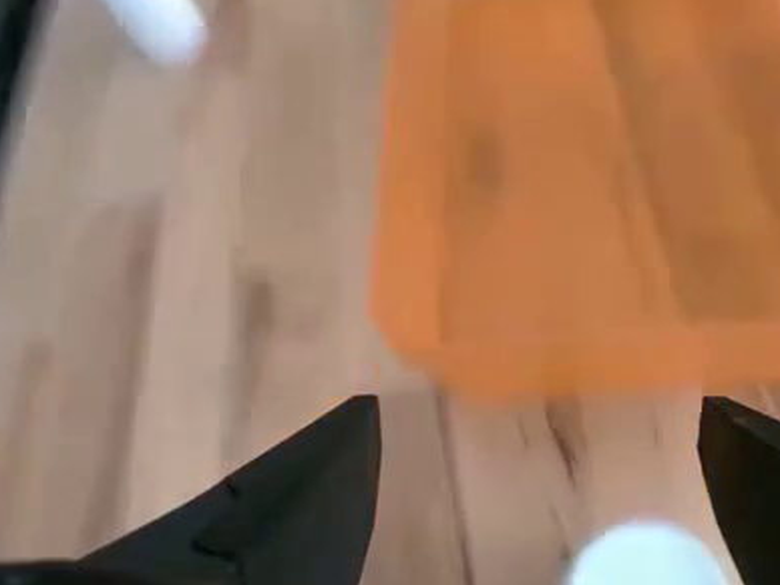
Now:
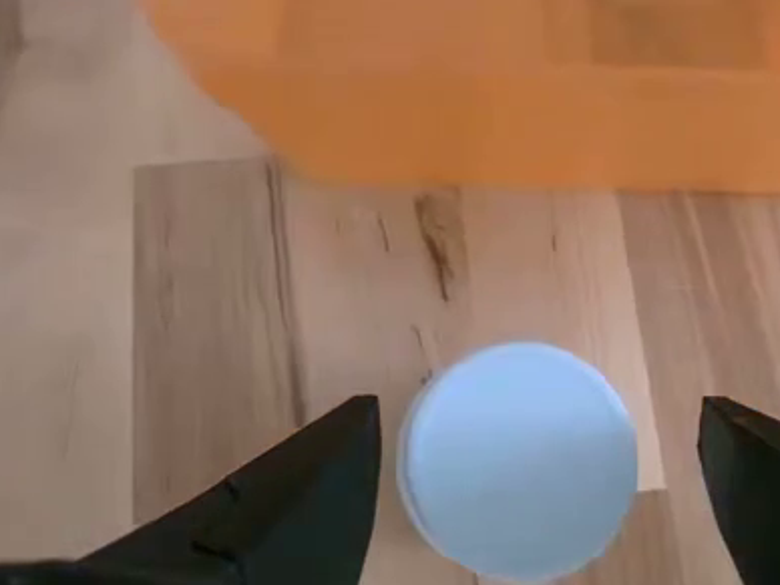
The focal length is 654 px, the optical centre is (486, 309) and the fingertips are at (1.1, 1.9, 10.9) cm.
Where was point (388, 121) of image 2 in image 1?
[524, 363]
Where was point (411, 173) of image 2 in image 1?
[540, 388]
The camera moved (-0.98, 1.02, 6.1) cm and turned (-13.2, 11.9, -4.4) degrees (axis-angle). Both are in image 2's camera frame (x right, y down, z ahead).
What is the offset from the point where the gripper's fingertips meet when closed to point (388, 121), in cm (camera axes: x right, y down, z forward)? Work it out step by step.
In image 1: (524, 363)
Lens distortion: small
With the camera's turn undone = (524, 363) rotated by (13.2, -11.9, 4.4) degrees = (388, 208)
Shift in y = 208 - 121 = 87 px
Pixels from centre = 208 - 309 = -101 px
Depth = (focal length * move down - pixels from centre * move ahead) / shift = (654 * 1.02 - (-101) * 6.1) / 87 = (667.08 - (-616.1)) / 87 = 1283.18 / 87 = 14.7 cm
Right of the camera = (x - centre x) * depth / focal length = (388 - 486) * 14.7 / 654 = -2.2 cm
Down from the camera = (y - centre y) * depth / focal length = (121 - 309) * 14.7 / 654 = -4.2 cm
Offset = (right, down, depth) - fingertips = (-2.2, -4.2, 14.7) - (1.1, 1.9, 10.9) = (-3.3, -6.1, 3.8) cm
Between the fingers? no
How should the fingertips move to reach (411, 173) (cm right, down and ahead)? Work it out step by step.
In image 1: (540, 388)
Lens distortion: small
With the camera's turn undone = (540, 388) rotated by (13.2, -11.9, 4.4) degrees = (403, 235)
Shift in y = 235 - 173 = 62 px
Pixels from centre = 235 - 309 = -74 px
Depth = (focal length * move down - pixels from centre * move ahead) / shift = (654 * 1.02 - (-74) * 6.1) / 62 = (667.08 - (-451.4)) / 62 = 1118.48 / 62 = 18.0 cm
Right of the camera = (x - centre x) * depth / focal length = (411 - 486) * 18.0 / 654 = -2.1 cm
Down from the camera = (y - centre y) * depth / focal length = (173 - 309) * 18.0 / 654 = -3.7 cm
Offset = (right, down, depth) - fingertips = (-2.1, -3.7, 18.0) - (1.1, 1.9, 10.9) = (-3.2, -5.6, 7.1) cm
Between the fingers? no
